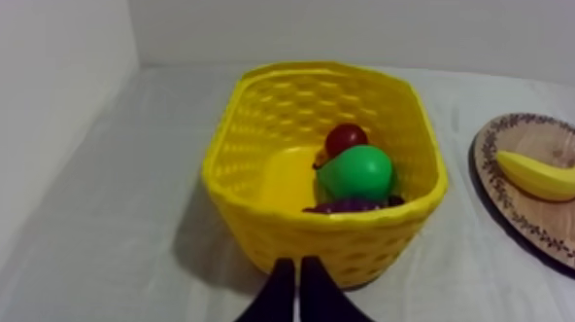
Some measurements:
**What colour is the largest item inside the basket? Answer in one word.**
Green

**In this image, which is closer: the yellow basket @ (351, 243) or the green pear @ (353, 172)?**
The yellow basket, by the look of it.

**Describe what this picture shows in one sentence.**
A yellow basket holding several fruit- or vegetable-like objects sits on a pale surface, with a banana on a round patterned board to its right and dark gripper fingers at the bottom edge.

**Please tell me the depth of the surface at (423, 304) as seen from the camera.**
The surface at (423, 304) sits about 11.5in away.

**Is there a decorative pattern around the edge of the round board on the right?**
Yes, there is.

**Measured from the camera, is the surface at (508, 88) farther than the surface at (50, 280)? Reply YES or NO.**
YES

